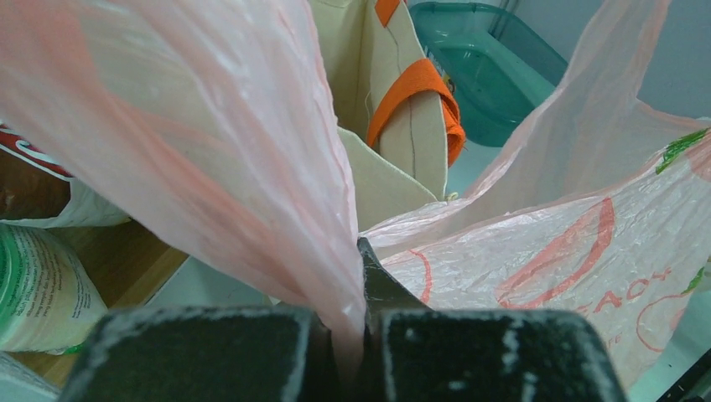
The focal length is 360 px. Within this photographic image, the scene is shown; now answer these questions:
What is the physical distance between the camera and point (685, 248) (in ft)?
0.70

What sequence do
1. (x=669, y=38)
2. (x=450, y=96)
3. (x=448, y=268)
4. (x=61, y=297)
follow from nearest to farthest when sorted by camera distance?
1. (x=448, y=268)
2. (x=450, y=96)
3. (x=61, y=297)
4. (x=669, y=38)

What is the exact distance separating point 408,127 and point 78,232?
1.191ft

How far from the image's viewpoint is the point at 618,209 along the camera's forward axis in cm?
20.4

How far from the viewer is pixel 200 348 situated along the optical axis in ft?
0.10

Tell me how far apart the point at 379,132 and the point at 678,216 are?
203mm

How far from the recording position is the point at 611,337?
227 millimetres

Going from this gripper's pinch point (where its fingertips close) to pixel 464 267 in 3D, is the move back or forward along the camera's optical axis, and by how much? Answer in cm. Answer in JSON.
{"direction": "forward", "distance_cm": 3.0}

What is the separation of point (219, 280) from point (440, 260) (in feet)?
0.98

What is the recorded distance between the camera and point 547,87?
0.70 metres

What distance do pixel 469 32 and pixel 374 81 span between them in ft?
1.80

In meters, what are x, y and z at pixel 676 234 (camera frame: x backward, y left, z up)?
(-0.213, -0.189, -0.020)

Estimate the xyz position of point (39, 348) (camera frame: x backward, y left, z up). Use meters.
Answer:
(-0.287, 0.255, -0.118)

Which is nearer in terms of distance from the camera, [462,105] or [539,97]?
[462,105]

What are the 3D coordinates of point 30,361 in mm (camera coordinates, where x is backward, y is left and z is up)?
(-313, 286, -140)

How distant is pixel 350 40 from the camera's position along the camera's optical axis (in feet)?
1.30

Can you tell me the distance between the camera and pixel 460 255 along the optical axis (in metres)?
0.18

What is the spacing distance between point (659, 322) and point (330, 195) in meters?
0.27

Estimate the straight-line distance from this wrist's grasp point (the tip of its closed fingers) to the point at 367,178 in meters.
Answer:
0.06

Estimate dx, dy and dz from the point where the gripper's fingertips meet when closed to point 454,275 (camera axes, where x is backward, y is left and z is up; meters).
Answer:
(-0.029, -0.049, -0.018)

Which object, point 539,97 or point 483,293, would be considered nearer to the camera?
point 483,293

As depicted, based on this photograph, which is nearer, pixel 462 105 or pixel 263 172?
pixel 263 172

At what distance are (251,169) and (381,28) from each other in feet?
1.06

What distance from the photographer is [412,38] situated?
293 mm

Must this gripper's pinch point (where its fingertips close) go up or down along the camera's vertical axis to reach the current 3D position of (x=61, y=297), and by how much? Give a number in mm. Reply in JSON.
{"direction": "down", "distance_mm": 58}

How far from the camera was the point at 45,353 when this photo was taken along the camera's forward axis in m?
0.30

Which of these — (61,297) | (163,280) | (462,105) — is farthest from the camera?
(462,105)
